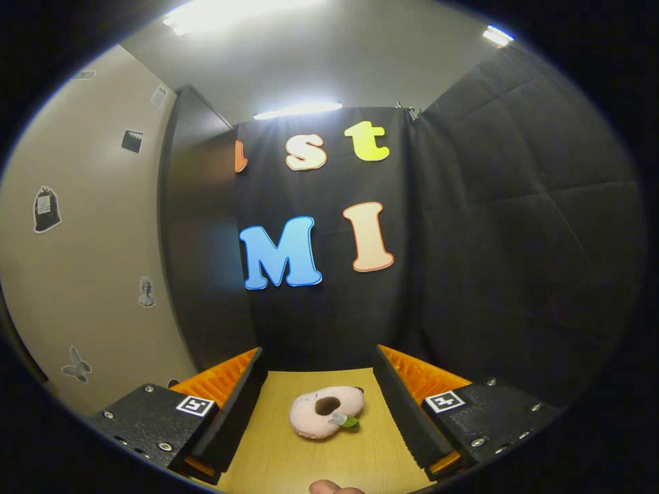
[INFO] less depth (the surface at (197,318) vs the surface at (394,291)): the surface at (197,318)
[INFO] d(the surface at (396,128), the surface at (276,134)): 65.0 cm
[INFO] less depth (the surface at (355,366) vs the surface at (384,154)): the surface at (355,366)
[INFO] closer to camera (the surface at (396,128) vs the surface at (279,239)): the surface at (279,239)
